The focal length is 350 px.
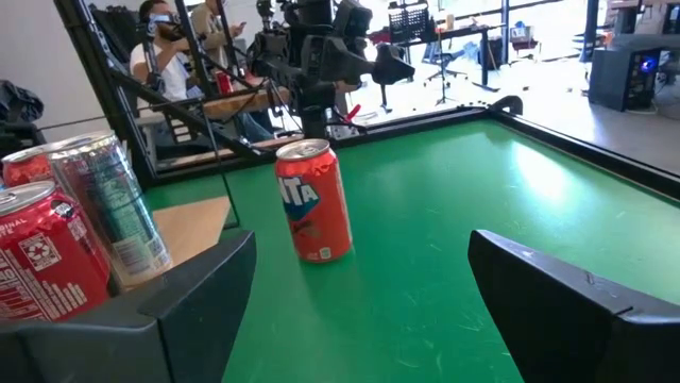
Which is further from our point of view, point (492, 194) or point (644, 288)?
point (492, 194)

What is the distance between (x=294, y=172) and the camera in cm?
33.1

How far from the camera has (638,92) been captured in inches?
105.53

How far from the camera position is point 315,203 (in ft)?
1.117

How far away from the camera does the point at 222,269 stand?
0.074 m

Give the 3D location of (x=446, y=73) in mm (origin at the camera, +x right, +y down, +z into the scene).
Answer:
(1163, -1267, 3706)

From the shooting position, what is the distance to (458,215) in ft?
1.321

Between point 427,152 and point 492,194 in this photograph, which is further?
point 427,152

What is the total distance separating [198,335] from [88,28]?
0.681 m

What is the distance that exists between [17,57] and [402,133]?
149.0cm

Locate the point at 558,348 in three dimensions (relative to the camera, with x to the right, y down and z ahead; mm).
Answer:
(50, 36, 78)

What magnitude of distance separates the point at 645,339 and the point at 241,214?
50.6 centimetres

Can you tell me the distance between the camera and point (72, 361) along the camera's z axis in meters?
0.033

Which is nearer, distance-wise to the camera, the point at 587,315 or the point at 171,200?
the point at 587,315

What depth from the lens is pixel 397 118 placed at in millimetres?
743

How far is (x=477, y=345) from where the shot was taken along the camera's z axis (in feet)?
0.802

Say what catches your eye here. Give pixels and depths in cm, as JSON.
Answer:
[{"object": "shelf", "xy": [193, 236], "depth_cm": 40.0}]

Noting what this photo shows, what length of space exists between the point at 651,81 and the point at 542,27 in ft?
4.531
